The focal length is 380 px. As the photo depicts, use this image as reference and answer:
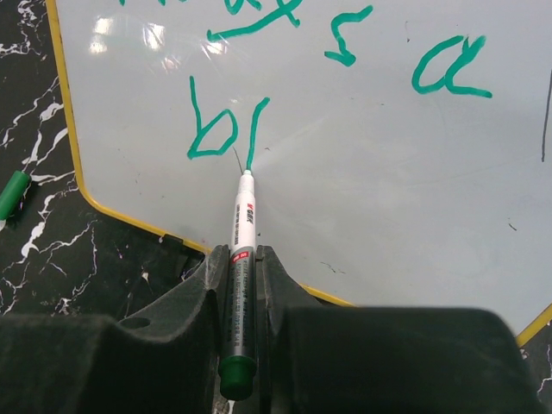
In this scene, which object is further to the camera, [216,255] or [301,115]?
[301,115]

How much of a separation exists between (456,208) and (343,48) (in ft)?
0.299

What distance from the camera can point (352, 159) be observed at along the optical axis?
184mm

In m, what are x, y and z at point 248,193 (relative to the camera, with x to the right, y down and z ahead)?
(-0.014, -0.007, 0.183)

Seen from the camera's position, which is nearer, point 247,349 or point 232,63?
point 247,349

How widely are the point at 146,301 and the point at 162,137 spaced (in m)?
0.123

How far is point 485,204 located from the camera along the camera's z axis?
17.5cm

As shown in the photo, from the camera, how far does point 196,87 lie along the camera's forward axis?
189 mm

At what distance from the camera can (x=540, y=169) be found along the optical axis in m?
0.159

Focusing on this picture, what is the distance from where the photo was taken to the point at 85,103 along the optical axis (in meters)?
0.216

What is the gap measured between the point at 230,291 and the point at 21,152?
28.8cm

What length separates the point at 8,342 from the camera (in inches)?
1.21

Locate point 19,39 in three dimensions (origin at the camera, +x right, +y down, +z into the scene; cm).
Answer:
(-25.0, -16.4, 35.3)

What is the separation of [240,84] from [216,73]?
0.013 meters

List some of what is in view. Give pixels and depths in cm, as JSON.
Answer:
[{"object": "green marker", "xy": [245, 207], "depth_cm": 16.9}, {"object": "green cap", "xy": [9, 195], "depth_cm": 28.3}]

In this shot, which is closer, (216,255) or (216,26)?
(216,255)

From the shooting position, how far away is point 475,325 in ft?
0.110

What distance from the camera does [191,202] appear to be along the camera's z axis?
0.772ft
